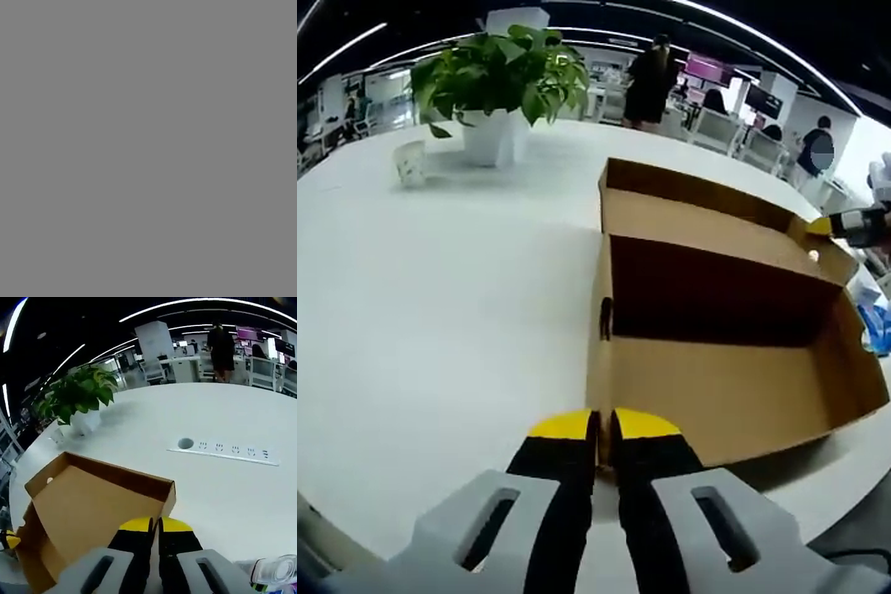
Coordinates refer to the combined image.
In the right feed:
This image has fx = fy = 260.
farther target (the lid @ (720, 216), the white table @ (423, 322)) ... The lid
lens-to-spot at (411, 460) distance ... 5 in
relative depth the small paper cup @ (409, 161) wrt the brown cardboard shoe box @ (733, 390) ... 6 in
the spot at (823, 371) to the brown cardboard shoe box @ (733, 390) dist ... 5 in
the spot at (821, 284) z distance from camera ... 8 in
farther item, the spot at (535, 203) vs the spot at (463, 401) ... The spot at (535, 203)
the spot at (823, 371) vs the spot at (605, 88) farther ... The spot at (605, 88)
